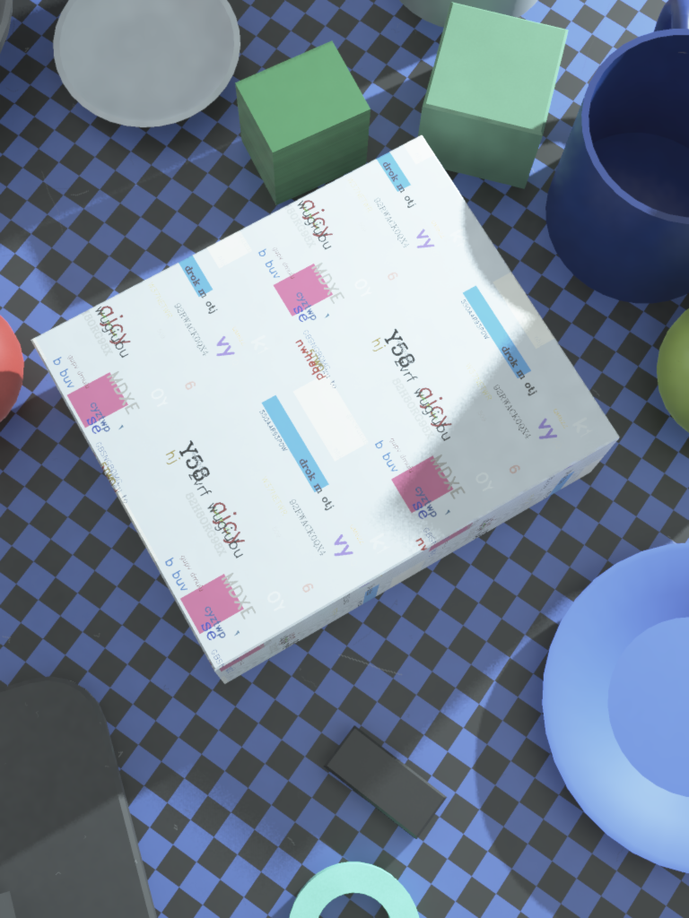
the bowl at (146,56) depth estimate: 25.6 inches
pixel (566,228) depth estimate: 23.9 inches
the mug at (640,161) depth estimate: 25.3 inches
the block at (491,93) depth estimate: 23.3 inches
